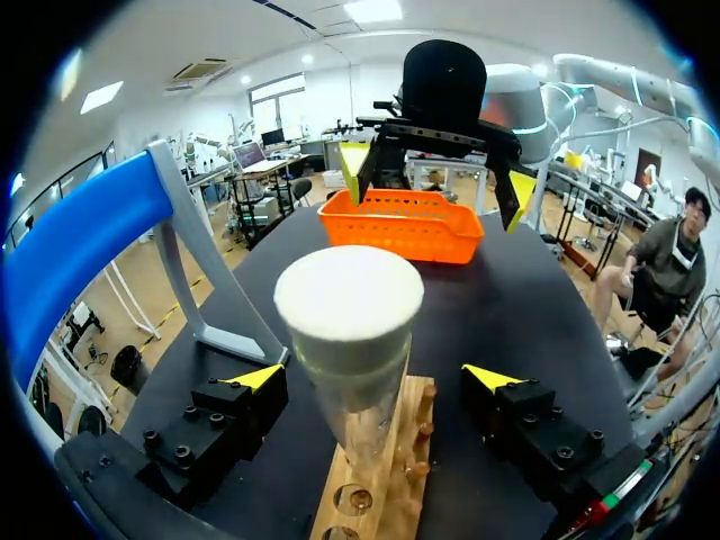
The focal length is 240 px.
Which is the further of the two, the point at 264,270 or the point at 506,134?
the point at 264,270

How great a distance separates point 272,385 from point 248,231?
245.7 centimetres

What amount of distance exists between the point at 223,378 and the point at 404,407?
8.73 inches

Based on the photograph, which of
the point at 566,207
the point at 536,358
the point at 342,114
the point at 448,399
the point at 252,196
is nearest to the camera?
the point at 448,399

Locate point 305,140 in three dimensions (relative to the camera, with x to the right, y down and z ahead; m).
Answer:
(-1.461, -3.101, 4.430)

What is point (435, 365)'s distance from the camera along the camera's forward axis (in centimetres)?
26.0

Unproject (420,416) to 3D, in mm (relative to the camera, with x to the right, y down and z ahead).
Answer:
(42, 118, 183)

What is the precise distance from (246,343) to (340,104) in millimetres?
5422

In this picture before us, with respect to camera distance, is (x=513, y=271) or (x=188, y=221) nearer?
(x=188, y=221)

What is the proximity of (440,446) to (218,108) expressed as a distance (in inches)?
246.68

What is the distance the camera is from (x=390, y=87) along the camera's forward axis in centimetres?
366.1

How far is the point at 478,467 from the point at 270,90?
657.9 cm

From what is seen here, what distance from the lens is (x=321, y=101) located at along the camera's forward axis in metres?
4.056

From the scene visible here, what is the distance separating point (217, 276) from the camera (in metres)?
0.188

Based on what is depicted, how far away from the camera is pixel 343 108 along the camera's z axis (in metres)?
4.092

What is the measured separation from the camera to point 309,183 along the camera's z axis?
1.872 meters

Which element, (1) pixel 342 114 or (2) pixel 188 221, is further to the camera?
(1) pixel 342 114

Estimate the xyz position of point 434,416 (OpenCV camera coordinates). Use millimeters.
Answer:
(63, 137, 209)

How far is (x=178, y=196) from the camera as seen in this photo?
142 millimetres

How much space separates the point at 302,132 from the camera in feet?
14.904

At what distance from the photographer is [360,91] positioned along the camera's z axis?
12.495 feet

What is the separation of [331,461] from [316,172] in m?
5.135

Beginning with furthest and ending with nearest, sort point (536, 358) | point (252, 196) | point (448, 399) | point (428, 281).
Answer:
point (252, 196) → point (428, 281) → point (536, 358) → point (448, 399)
